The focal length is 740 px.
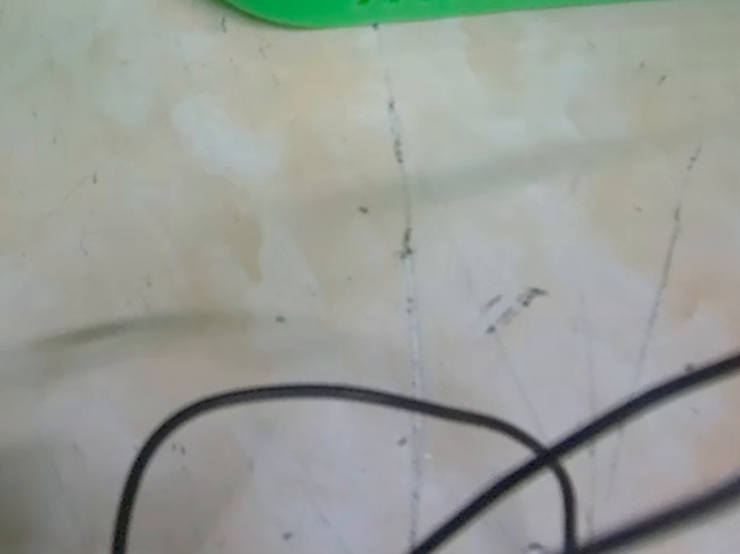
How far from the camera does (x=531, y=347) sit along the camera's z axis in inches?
6.51

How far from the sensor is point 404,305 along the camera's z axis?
0.159 metres

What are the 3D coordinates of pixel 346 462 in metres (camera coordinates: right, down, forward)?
(-0.006, 0.031, 0.144)

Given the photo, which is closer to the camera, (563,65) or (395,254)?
(395,254)

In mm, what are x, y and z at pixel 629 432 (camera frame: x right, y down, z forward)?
(44, 26, 166)

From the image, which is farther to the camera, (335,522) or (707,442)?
(707,442)

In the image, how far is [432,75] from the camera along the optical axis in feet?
0.598

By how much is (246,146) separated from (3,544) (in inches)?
3.43

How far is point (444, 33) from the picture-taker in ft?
0.616

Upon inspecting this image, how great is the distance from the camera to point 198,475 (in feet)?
0.435

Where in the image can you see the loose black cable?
(335, 392)

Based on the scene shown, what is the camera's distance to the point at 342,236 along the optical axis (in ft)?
0.524

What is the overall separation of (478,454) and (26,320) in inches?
3.36

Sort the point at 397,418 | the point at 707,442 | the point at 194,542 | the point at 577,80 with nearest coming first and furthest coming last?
the point at 194,542 < the point at 397,418 < the point at 707,442 < the point at 577,80

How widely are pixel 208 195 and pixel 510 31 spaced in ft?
0.283

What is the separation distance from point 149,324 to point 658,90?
13.1cm

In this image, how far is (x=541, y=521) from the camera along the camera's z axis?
6.04 inches

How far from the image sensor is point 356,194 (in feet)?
0.539
